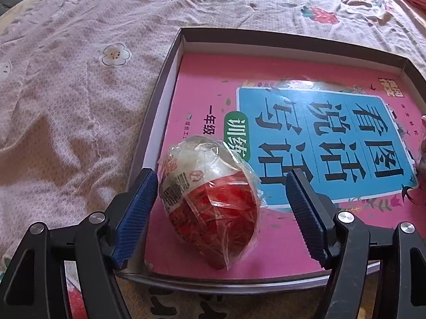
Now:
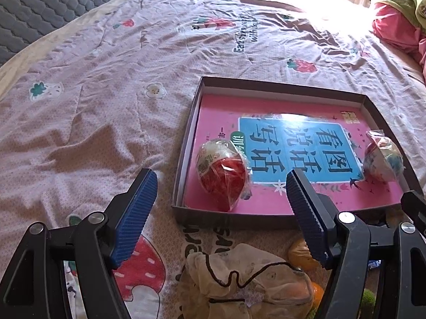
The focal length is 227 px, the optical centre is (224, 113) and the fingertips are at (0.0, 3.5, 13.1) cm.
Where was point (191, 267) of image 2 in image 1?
out of view
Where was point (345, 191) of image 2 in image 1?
[397, 208]
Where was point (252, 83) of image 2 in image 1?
[256, 34]
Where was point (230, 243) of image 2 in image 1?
[223, 316]
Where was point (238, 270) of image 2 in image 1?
out of view
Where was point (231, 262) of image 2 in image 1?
out of view
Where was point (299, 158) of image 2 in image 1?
[333, 158]
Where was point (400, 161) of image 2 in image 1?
out of view
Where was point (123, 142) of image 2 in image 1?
[66, 138]
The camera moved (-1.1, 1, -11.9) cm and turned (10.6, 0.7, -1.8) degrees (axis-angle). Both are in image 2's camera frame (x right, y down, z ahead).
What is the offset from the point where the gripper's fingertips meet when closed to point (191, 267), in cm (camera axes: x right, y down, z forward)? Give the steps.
Same point in image 1: out of view, so can't triangulate
Estimated depth ≈ 14.4 cm
Right of the camera ≈ -2.6 cm
Down from the camera ≈ 12.0 cm
Offset = (right, down, depth) - fingertips = (-2.6, 12.0, 14.4) - (0.0, 3.5, 13.1) = (-2.6, 8.5, 1.3) cm
Would the fingertips close on that exact spot? no
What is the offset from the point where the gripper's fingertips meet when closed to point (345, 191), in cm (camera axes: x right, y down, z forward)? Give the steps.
Same point in image 1: (397, 208)
Lens distortion: too large to triangulate
Estimated depth ≈ 23.6 cm
Right of the camera ≈ 14.8 cm
Down from the camera ≈ 9.5 cm
Offset = (right, down, depth) - fingertips = (14.8, 9.5, 23.6) - (0.0, 3.5, 13.1) = (14.8, 6.0, 10.5) cm
Would the fingertips close on that exact spot? no
